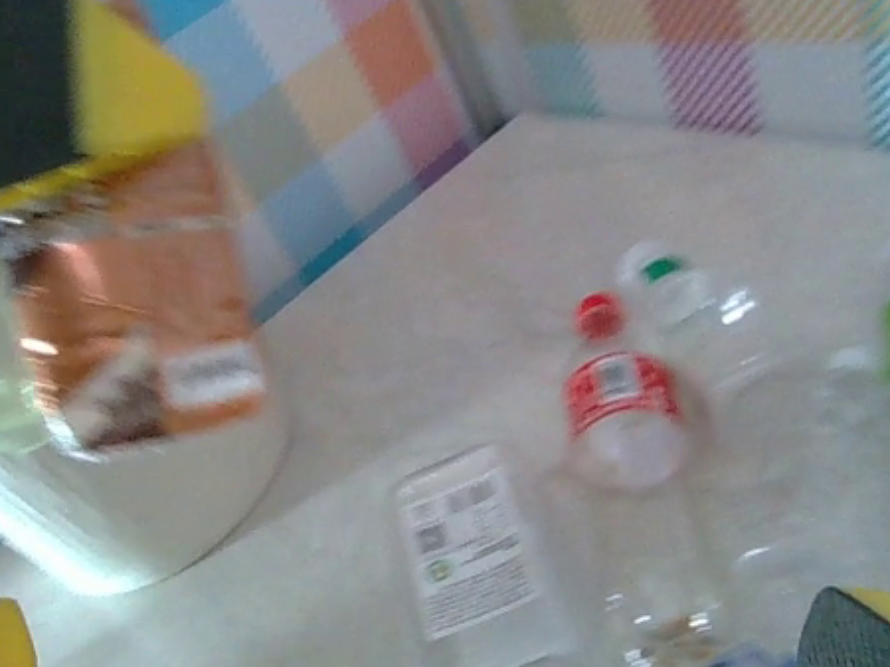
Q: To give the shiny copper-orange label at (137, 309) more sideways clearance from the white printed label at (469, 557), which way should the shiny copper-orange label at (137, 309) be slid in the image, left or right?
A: left
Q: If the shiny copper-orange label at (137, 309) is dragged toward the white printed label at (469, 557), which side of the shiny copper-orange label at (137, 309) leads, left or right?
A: right
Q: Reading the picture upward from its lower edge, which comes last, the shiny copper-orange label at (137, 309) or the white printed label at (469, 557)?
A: the shiny copper-orange label
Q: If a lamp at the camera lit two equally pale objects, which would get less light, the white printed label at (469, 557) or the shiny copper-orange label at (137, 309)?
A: the white printed label
